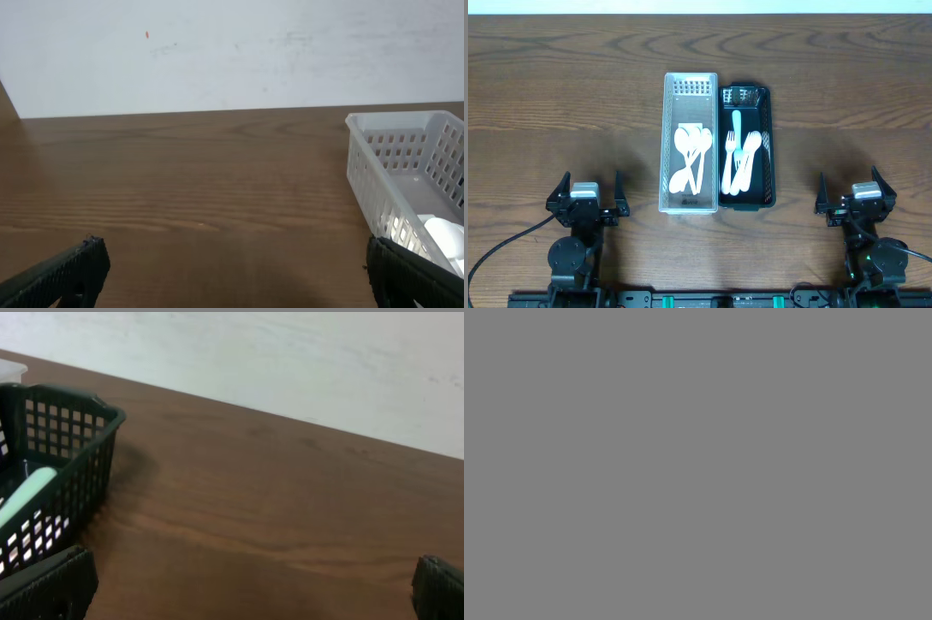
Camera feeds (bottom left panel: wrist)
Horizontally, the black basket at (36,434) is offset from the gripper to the left.
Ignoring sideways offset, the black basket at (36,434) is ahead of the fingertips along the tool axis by 25 cm.
